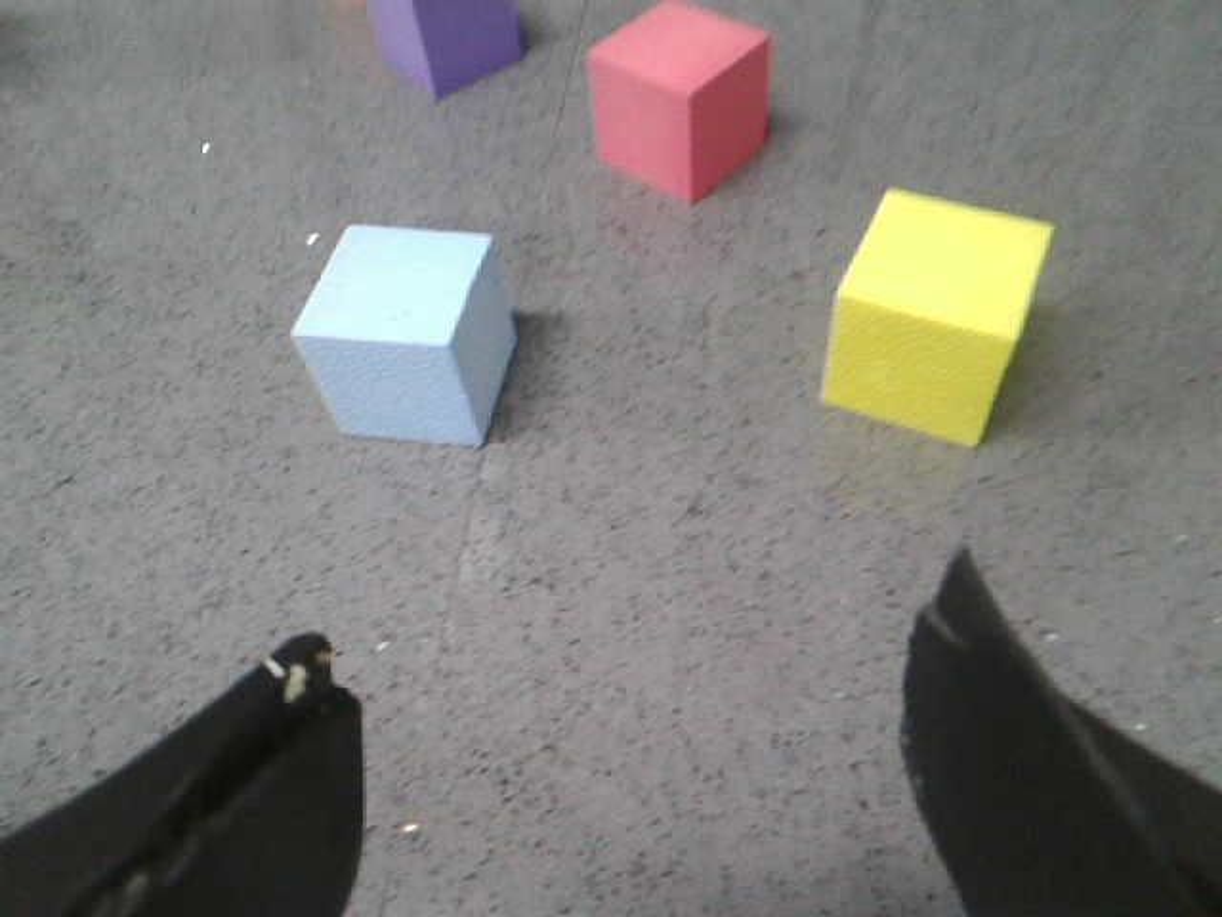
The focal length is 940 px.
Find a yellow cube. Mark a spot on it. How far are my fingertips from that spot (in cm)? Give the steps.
Where the fingertips would meet: pixel (629, 694), depth ≈ 11.7 cm
Yellow cube: pixel (940, 281), depth ≈ 32.2 cm
Ahead = object depth − fingertip depth = 32.2 − 11.7 = 20.5 cm
Right of the fingertips ≈ 11.1 cm
Down from the fingertips ≈ -8.5 cm
Distance = √(ahead² + right² + down²) = √(20.5² + 11.1² + (-8.5)²) = 24.8 cm
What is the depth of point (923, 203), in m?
0.348
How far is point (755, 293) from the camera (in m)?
0.411
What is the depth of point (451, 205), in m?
0.466
